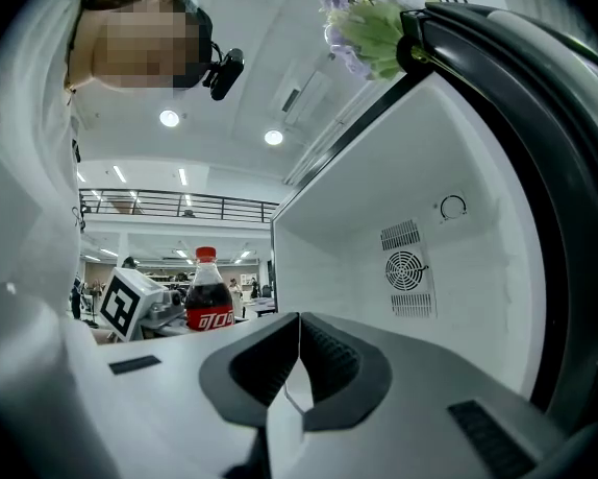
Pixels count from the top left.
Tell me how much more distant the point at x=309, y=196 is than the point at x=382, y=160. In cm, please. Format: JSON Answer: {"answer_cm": 9.2}
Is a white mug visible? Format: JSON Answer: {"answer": false}
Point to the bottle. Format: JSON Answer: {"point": [208, 301]}
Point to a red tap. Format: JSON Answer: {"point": null}
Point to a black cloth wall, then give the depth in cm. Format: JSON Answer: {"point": null, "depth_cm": null}
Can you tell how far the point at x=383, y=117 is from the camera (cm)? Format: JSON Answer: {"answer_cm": 12.0}
